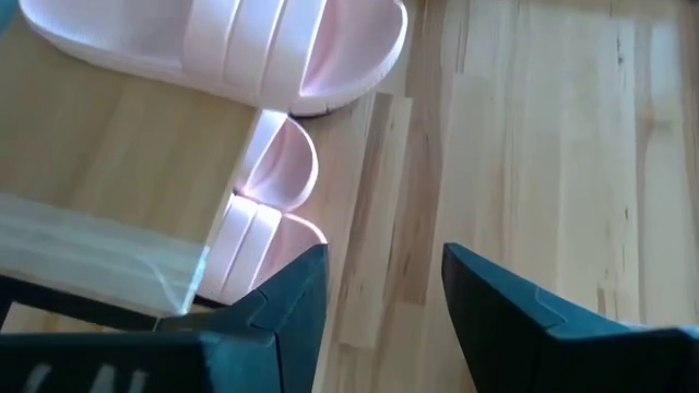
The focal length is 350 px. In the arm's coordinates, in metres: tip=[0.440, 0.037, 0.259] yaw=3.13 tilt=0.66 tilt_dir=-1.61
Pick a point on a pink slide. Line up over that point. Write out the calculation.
Pink slide: pixel (292, 56)
Going straight down, the gripper lands at: (360, 292)
Gap right in the picture ≈ -0.046 m
Gap up in the picture ≈ 0.123 m
Picture right, in the arm's axes = (cos(yaw), sin(yaw)) = (cos(3.13), sin(3.13)) = (-1.000, 0.012)
Picture up, in the arm's axes = (-sin(yaw), cos(yaw)) = (-0.012, -1.000)
Move = gap right × picture right + gap up × picture up = -0.046 × (-1.000, 0.012) + 0.123 × (-0.012, -1.000) = (0.045, -0.124) m
Goal = tip + move = (0.440, 0.037) + (0.045, -0.124) = (0.485, -0.087) m
Length of the move = √(0.045² + (-0.124)²) = 0.132 m
Lined up before moving (within 0.02 m)? 0.132 ≥ 0.02, so no
